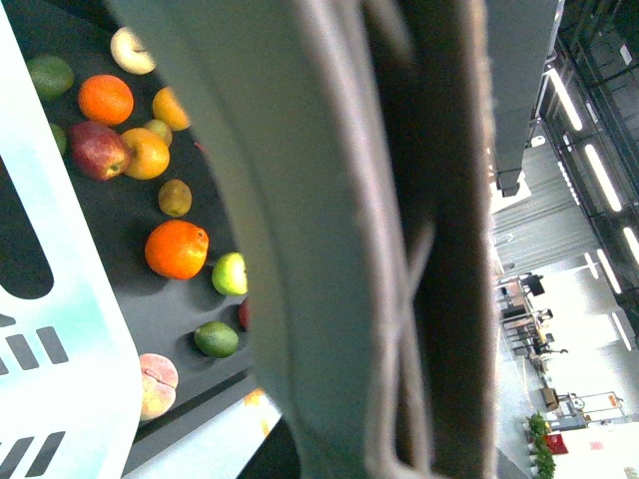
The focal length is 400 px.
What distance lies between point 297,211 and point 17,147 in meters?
0.193

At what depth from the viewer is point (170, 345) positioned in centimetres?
58.9

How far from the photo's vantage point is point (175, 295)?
2.078 feet

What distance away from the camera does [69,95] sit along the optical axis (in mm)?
598

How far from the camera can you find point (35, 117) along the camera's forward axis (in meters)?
0.176

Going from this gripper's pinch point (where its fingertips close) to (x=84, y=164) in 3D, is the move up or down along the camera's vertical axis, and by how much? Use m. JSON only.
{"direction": "up", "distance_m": 0.130}

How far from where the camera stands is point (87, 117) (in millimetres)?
603

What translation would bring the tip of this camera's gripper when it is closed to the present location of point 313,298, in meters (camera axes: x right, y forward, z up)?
(-0.010, -0.050, 0.014)

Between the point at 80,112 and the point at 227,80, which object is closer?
the point at 227,80

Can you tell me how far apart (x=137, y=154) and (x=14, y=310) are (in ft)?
1.503

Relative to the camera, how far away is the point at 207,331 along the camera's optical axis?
0.624 m

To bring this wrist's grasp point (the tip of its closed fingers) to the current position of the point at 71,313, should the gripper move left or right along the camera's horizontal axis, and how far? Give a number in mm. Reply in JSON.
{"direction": "left", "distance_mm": 127}

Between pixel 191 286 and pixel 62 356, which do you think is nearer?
pixel 62 356

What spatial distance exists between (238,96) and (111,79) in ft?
2.245

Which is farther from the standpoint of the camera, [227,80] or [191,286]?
[191,286]

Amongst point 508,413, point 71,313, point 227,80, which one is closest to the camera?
point 227,80

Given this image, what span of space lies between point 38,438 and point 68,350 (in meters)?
0.046

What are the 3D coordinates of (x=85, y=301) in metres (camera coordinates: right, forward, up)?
(-0.110, 0.186, -0.028)

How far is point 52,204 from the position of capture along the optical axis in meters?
0.171

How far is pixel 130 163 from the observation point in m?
0.600

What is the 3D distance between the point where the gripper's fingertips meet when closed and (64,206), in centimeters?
14.4

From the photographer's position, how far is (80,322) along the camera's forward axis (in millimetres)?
190

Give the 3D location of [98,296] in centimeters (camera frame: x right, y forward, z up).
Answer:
(-10.3, 18.6, -2.5)

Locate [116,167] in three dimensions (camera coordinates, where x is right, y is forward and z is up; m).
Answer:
(-0.290, 0.566, 0.109)

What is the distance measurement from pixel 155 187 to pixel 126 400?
22.03 inches

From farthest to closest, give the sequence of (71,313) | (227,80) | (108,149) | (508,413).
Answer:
(108,149) → (71,313) → (508,413) → (227,80)

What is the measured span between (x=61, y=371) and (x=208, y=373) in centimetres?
45.5
